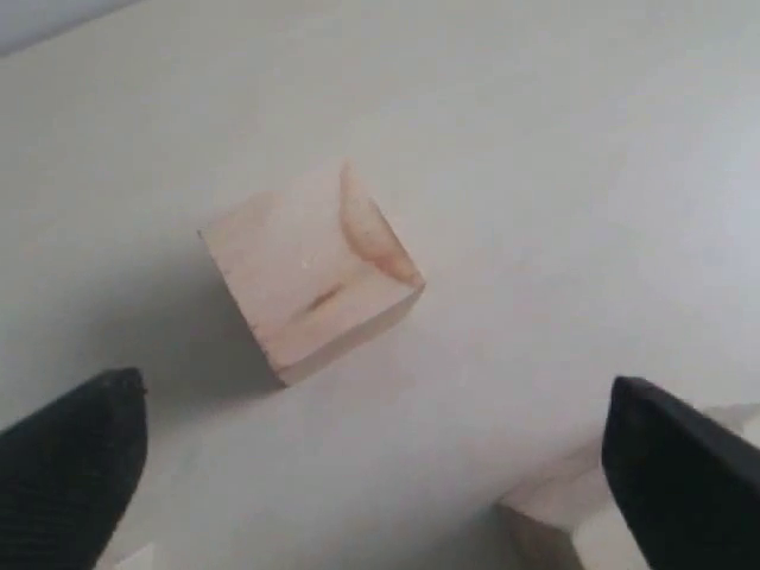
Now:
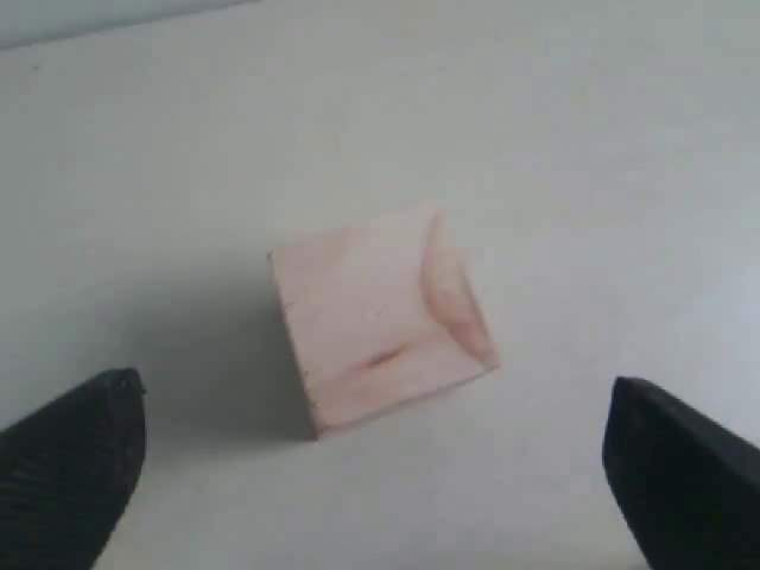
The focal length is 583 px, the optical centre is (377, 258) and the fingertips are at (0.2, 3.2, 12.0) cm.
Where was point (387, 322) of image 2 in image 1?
[318, 268]
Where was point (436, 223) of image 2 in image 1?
[346, 173]
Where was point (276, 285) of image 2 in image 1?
[212, 258]
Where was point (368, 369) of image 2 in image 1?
[310, 312]
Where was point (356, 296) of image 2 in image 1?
[286, 251]
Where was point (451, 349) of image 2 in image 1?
[381, 280]
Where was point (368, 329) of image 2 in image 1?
[303, 277]
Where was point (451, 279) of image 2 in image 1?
[368, 219]
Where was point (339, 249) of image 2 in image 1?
[262, 214]
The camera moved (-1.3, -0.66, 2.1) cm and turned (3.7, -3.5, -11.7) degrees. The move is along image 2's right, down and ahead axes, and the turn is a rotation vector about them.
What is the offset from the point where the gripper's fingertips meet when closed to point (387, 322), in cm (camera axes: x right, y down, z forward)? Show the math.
Match in image 1: (318, 268)
Lens distortion: small
Corrected for the turn = (318, 268) rotated by (-3.7, 3.5, 11.7) degrees = (349, 297)
Shift in x = 349 - 387 = -38 px
Pixels from centre = 349 - 377 = -28 px
Depth = (focal length × move right - pixels from centre × move ahead) / shift = (583 × (-1.3) - (-28) × 2.1) / (-38) = (-757.9 - (-58.8)) / (-38) = -699.1 / (-38) = 18.4 cm
Right of the camera = (x - centre x) × depth / focal length = (387 - 377) × 18.4 / 583 = 0.3 cm
Down from the camera = (y - centre y) × depth / focal length = (322 - 258) × 18.4 / 583 = 2.0 cm
Offset = (right, down, depth) - fingertips = (0.3, 2.0, 18.4) - (0.2, 3.2, 12.0) = (0.1, -1.2, 6.4) cm
If I closed now, would that point be between the fingertips? no
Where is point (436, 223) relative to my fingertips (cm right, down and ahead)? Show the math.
Match in image 1: (346, 173)
Lens distortion: small
Corrected for the turn = (346, 173) rotated by (-3.7, 3.5, 11.7) degrees = (395, 210)
Shift in x = 395 - 436 = -41 px
Pixels from centre = 395 - 377 = 18 px
Depth = (focal length × move right - pixels from centre × move ahead) / shift = (583 × (-1.3) - 18 × 2.1) / (-41) = (-757.9 - 37.8) / (-41) = -795.7 / (-41) = 19.4 cm
Right of the camera = (x - centre x) × depth / focal length = (436 - 377) × 19.4 / 583 = 2.0 cm
Down from the camera = (y - centre y) × depth / focal length = (223 - 258) × 19.4 / 583 = -1.2 cm
Offset = (right, down, depth) - fingertips = (2.0, -1.2, 19.4) - (0.2, 3.2, 12.0) = (1.8, -4.4, 7.4) cm
If I closed now, would that point be between the fingertips? no
